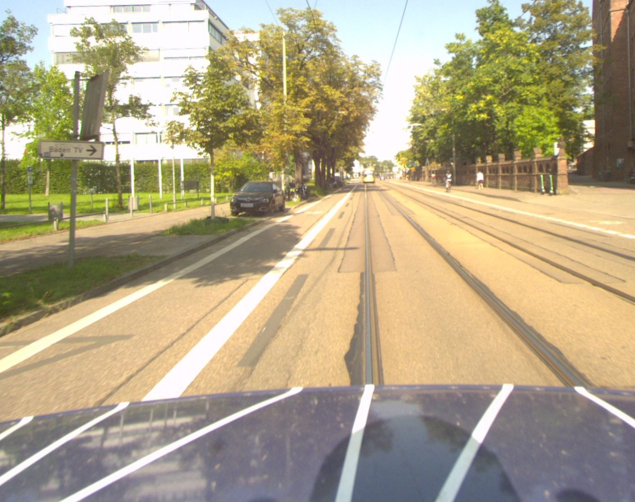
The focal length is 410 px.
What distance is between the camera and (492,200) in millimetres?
22937

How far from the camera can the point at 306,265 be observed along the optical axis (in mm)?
8142

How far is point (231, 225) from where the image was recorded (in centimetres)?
1397

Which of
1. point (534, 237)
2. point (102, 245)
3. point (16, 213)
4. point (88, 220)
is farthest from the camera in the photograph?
point (16, 213)

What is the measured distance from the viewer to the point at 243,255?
32.4ft

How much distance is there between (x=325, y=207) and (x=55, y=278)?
15412 mm

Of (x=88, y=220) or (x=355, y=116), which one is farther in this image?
(x=355, y=116)

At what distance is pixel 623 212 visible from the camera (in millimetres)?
13866

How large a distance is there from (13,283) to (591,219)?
15.4 metres

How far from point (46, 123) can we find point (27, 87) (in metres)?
13.1

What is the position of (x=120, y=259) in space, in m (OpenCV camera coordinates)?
(-4.19, 0.09, 9.74)

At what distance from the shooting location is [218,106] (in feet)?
43.1

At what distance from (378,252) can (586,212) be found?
11.3 meters

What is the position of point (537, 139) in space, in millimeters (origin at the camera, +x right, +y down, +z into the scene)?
(15772, -7802, 26477)

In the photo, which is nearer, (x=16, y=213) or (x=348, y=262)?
(x=348, y=262)

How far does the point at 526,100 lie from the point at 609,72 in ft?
63.2

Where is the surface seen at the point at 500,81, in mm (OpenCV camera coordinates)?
(15912, -14424, 31735)

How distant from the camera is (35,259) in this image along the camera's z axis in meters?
10.1

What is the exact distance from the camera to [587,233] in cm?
989

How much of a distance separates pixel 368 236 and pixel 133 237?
6.93 m

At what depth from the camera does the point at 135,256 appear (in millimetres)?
9999

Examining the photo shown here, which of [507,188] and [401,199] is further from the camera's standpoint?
[507,188]

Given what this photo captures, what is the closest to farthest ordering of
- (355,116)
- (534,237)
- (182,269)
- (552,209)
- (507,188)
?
1. (182,269)
2. (534,237)
3. (552,209)
4. (507,188)
5. (355,116)
